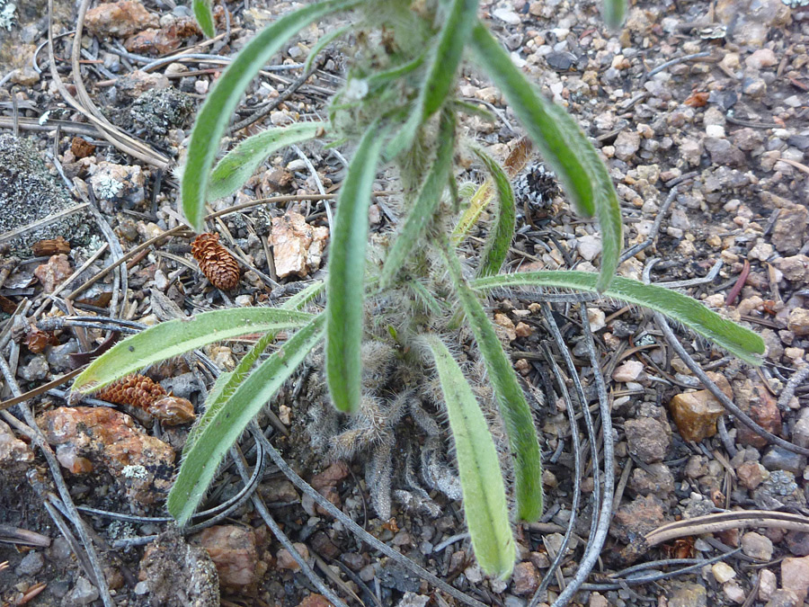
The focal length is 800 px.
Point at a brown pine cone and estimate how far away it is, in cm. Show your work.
Position in the image: (148, 398)
Opposite edges: (102, 388), (193, 415)
Size in the image = √((193 - 102)² + (415 - 388)²) = 95 px
Real size ≈ 4.0 cm
Depth = focal length · real size / size in the image = 800 · 4.0 / 95 = 33.7 cm
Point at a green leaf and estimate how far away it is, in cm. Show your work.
Position in the image: (650, 300)
Opposite edges: (477, 279), (763, 341)
Size in the image = √((763 - 477)² + (341 - 279)²) = 293 px
Real size ≈ 11.9 cm
Depth = focal length · real size / size in the image = 800 · 11.9 / 293 = 32.5 cm
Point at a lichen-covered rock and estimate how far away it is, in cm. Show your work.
Position in the image: (111, 450)
Opposite edges: (42, 414), (170, 480)
Size in the image = √((170 - 42)² + (480 - 414)²) = 144 px
Real size ≈ 5.7 cm
Depth = focal length · real size / size in the image = 800 · 5.7 / 144 = 31.7 cm
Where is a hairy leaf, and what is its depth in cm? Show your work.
Position in the image: (350, 274)
Opposite edges: (339, 409), (374, 123)
Size in the image = √((374 - 339)² + (409 - 123)²) = 288 px
Real size ≈ 8.8 cm
Depth = focal length · real size / size in the image = 800 · 8.8 / 288 = 24.4 cm
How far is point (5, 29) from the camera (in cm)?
46.6
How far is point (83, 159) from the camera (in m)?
0.414
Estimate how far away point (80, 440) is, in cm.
31.4
